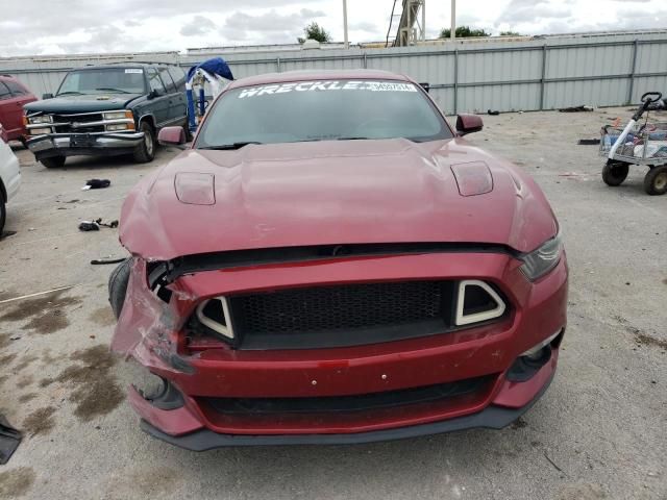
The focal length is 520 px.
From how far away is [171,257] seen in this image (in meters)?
1.84

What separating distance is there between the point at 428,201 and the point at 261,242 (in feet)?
2.21

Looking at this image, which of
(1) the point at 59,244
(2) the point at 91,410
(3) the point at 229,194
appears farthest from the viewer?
(1) the point at 59,244

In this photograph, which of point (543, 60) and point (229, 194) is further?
point (543, 60)

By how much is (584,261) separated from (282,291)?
3.40m

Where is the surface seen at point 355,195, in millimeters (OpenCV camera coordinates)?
(89, -216, 2072)

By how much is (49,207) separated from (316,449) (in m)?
6.27

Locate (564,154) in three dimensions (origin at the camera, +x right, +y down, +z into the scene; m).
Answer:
(4.30, -1.78, 9.78)

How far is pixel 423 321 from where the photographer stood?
1.89 m

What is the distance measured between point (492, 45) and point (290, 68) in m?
7.13

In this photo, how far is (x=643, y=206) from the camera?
604 cm

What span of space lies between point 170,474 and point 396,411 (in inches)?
39.9

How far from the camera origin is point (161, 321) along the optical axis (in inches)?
74.9

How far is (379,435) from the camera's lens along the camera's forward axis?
6.02 feet

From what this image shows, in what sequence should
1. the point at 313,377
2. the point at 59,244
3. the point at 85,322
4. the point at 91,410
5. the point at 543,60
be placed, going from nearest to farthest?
1. the point at 313,377
2. the point at 91,410
3. the point at 85,322
4. the point at 59,244
5. the point at 543,60

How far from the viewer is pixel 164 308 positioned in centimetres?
191

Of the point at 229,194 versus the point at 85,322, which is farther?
the point at 85,322

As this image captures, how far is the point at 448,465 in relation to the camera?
7.09 feet

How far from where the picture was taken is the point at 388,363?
1.77 meters

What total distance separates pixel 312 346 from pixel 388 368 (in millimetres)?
269

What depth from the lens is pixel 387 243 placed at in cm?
180

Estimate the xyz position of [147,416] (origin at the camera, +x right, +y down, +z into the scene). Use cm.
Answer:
(-71, 63, 200)

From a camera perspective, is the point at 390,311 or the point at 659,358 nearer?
the point at 390,311
